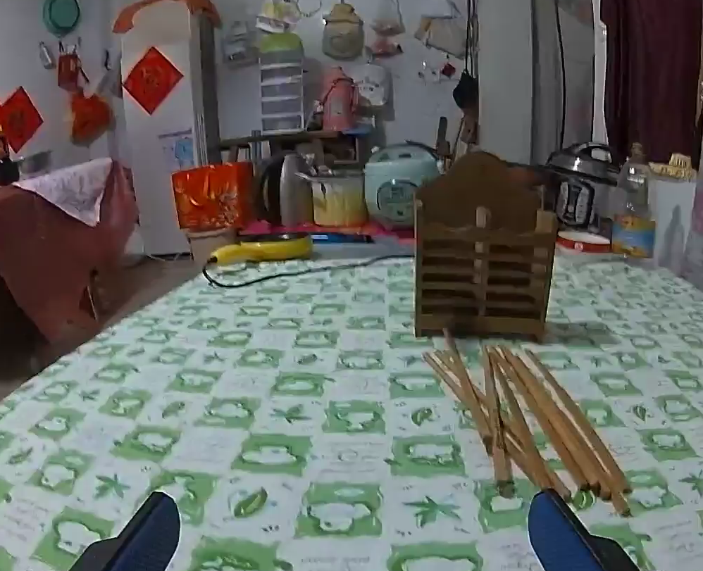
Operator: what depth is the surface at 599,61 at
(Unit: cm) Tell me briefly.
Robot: From the lens, the surface at 599,61 is about 123.4 cm away.
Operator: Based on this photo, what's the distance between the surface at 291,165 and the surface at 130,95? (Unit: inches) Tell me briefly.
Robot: Measured point to point, the surface at 291,165 and the surface at 130,95 are 72.6 in apart.
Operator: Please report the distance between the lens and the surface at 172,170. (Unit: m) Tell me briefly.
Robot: The distance between the lens and the surface at 172,170 is 2.484 m.
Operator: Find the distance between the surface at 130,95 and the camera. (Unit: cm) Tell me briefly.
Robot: In this image, the depth of the surface at 130,95 is roughly 231.0 cm.
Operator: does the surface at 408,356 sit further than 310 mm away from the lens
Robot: yes
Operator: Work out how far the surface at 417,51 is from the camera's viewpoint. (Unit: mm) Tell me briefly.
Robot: In this image, the depth of the surface at 417,51 is roughly 2360 mm.
